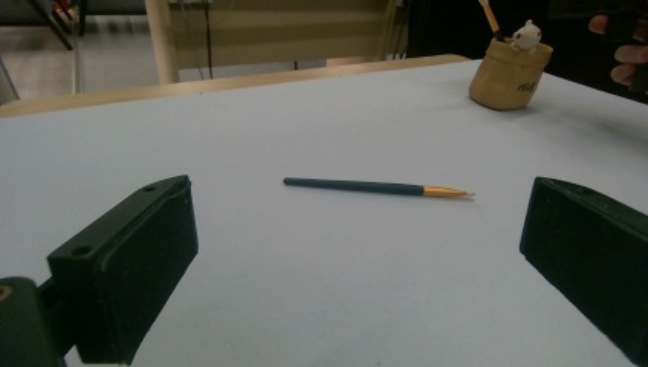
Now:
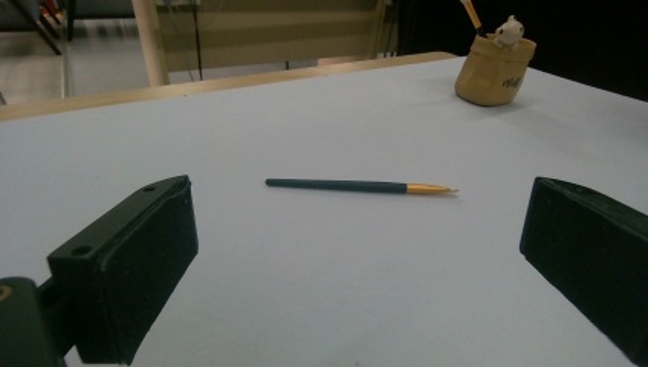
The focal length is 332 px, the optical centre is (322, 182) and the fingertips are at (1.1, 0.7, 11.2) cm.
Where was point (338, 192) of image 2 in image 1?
[352, 193]
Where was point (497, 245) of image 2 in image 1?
[506, 247]
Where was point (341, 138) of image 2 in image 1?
[355, 139]
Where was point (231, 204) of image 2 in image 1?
[242, 202]
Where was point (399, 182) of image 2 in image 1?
[415, 184]
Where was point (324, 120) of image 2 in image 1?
[338, 120]
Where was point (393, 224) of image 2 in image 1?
[409, 225]
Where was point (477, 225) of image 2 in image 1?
[493, 229]
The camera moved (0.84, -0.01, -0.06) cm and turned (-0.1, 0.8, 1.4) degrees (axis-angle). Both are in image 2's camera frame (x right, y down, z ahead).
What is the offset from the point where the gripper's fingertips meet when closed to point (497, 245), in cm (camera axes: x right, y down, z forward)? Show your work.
Match in image 1: (506, 247)
Lens distortion: small, but there's too little parallax to triangulate reliably
Depth ≈ 22.2 cm
Right of the camera = (x − centre x) × depth / focal length = (497 − 322) × 22.2 / 332 = 11.7 cm
Down from the camera = (y − centre y) × depth / focal length = (245 − 182) × 22.2 / 332 = 4.2 cm
From the fingertips = (right, down, depth) − fingertips = (11.7, 4.2, 22.2) − (1.1, 0.7, 11.2) = (10.6, 3.5, 11.0) cm
Between the fingers? no
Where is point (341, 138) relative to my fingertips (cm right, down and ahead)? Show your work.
Match in image 1: (355, 139)
Lens distortion: small
Without the rotation = (355, 139) rotated by (0.1, -0.8, -1.4) degrees = (349, 138)
Parallax in x = 349 − 341 = 8 px, too small to triangulate
Depth ≈ 32.7 cm
Right of the camera = (x − centre x) × depth / focal length = (341 − 322) × 32.7 / 332 = 1.9 cm
Down from the camera = (y − centre y) × depth / focal length = (138 − 182) × 32.7 / 332 = -4.3 cm
From the fingertips = (right, down, depth) − fingertips = (1.9, -4.3, 32.7) − (1.1, 0.7, 11.2) = (0.8, -5.0, 21.5) cm
Between the fingers? no
